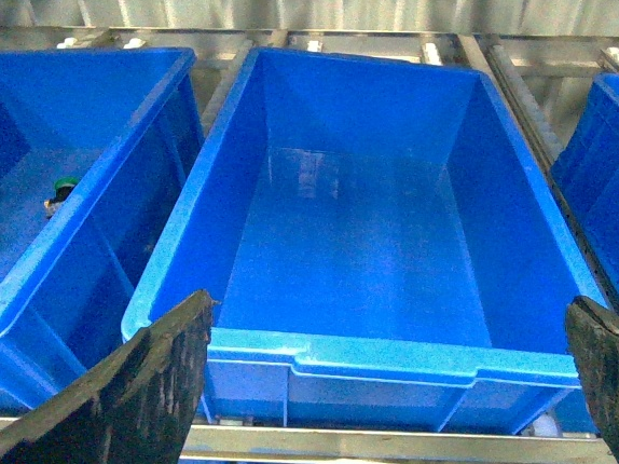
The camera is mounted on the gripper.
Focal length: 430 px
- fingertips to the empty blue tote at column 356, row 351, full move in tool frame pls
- left 0.1 cm, then down 14.7 cm, then forward 11.8 cm
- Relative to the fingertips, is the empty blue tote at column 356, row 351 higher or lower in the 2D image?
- lower
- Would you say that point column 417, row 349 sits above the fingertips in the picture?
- no
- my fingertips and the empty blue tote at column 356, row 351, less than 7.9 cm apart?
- no
